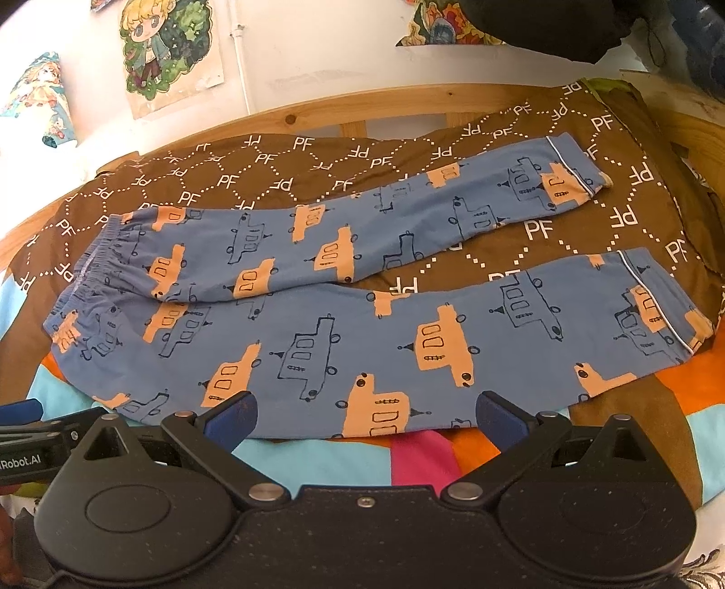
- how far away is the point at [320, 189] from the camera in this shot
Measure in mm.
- 481 mm
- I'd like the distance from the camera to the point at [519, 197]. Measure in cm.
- 32.8 cm
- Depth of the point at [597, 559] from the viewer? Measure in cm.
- 3.2 cm
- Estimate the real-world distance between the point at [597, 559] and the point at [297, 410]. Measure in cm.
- 21.4 cm
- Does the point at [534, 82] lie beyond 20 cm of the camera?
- yes
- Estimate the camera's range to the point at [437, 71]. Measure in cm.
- 50.7 cm
